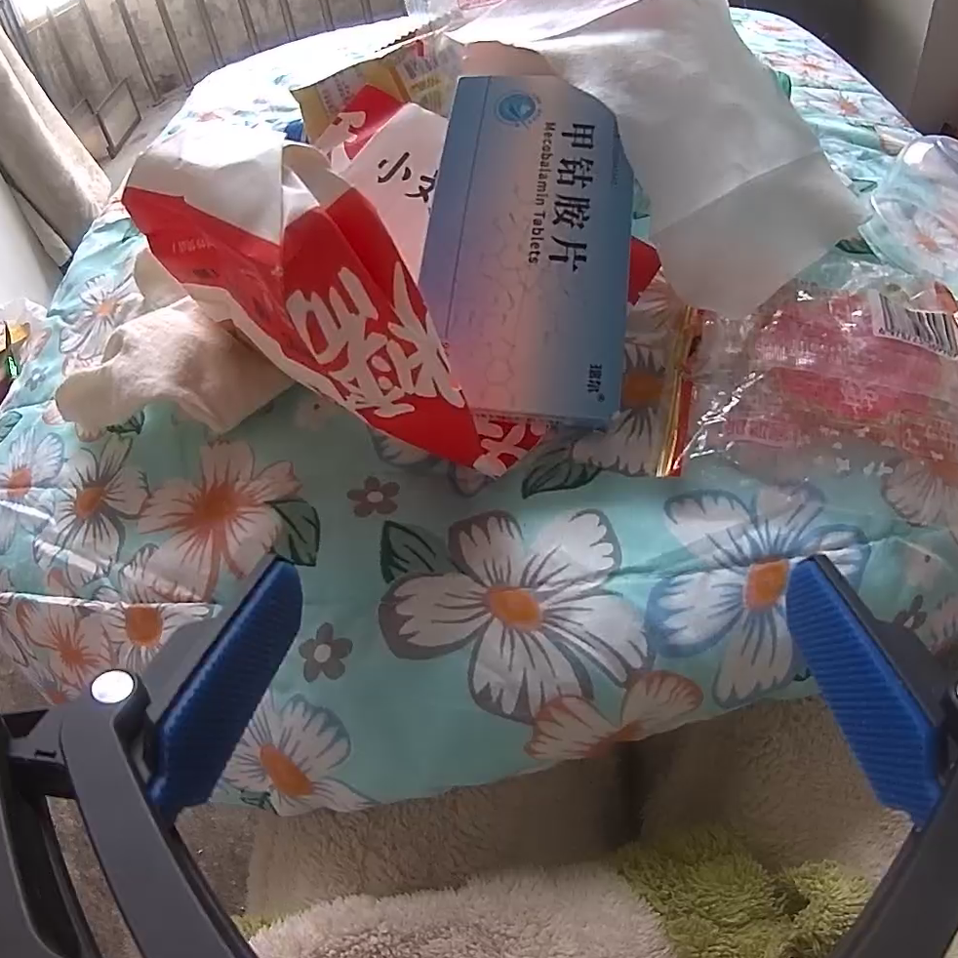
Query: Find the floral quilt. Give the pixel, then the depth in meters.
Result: x=537, y=621, 0.164 m
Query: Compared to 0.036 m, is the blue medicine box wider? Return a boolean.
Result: true
